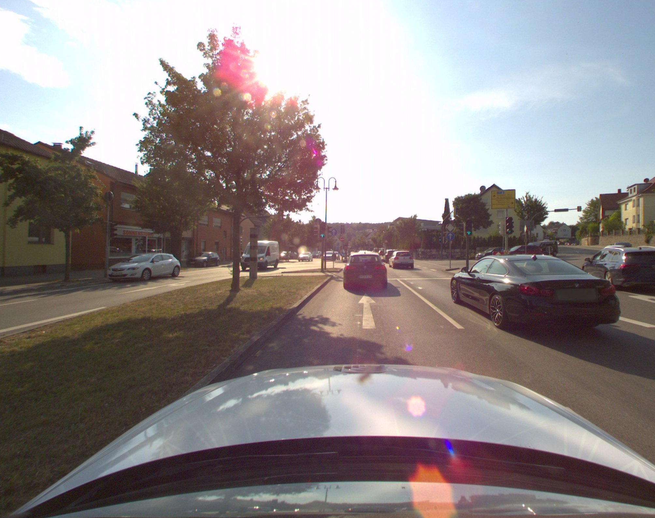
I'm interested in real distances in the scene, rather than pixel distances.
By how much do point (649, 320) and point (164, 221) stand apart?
88.5 ft

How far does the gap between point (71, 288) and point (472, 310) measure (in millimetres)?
16687

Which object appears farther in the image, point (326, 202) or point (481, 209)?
point (481, 209)

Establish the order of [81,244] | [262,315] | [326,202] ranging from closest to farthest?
1. [262,315]
2. [326,202]
3. [81,244]

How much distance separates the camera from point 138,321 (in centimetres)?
688

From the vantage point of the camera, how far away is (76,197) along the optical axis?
17.2 meters

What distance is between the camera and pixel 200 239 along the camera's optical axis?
130 ft

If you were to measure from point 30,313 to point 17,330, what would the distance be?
2.45 metres

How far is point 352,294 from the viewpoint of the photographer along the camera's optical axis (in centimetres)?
1102

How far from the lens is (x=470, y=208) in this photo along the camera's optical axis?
43026 millimetres

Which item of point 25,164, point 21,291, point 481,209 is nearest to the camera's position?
point 21,291

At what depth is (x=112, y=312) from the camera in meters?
8.02

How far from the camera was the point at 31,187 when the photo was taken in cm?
1482

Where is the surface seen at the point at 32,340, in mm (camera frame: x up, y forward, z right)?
(-1325, 5807, -4888)

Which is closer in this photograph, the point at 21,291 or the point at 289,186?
the point at 289,186

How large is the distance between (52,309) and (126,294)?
283 cm

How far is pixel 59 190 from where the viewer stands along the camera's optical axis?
51.9ft

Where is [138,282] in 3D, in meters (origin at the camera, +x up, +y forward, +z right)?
(-1.15, 17.46, -9.73)

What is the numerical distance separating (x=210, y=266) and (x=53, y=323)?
2764cm

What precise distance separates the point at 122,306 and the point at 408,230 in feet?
158

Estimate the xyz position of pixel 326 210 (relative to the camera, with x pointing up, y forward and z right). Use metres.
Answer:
(3.60, 23.71, 0.02)

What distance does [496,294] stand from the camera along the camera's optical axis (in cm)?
585

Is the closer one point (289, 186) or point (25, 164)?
point (289, 186)
